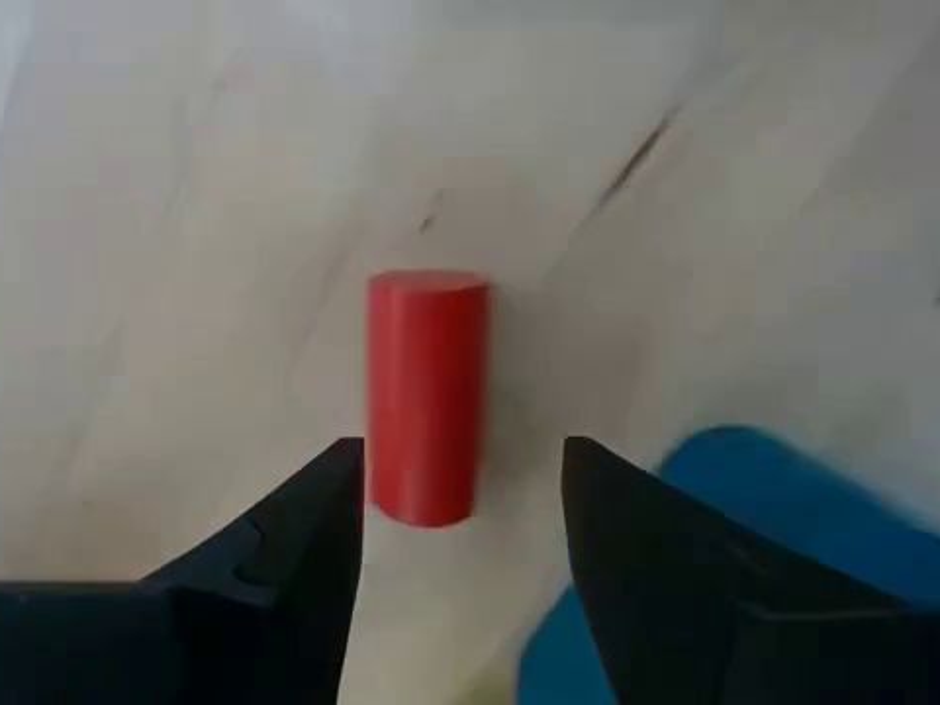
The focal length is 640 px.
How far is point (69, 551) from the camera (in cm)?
20.1
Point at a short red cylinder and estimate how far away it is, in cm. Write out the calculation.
Position in the image: (427, 398)
Opposite edges: (367, 399), (484, 399)
Apparent span = 484 - 367 = 117 px
Actual span ≈ 2.9 cm
Depth = focal length × actual span / apparent span = 640 × 2.9 / 117 = 15.9 cm
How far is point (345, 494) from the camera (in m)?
0.083
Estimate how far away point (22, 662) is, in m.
0.036
